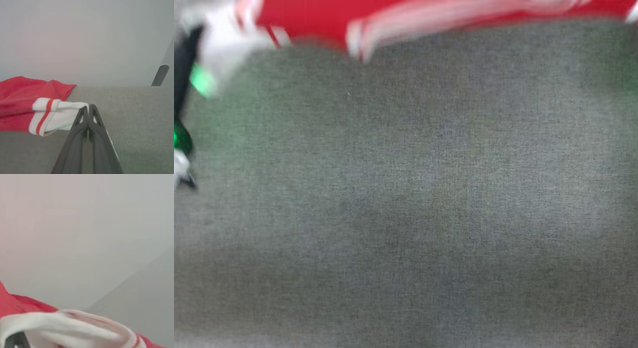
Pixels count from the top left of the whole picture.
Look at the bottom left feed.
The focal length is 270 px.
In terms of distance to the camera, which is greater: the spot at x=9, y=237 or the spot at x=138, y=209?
spot at x=138, y=209

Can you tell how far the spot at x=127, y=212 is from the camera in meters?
0.585

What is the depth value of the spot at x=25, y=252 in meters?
0.520

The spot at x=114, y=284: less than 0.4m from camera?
No.

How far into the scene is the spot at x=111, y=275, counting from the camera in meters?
0.710

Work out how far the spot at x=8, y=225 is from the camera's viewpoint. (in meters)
0.458

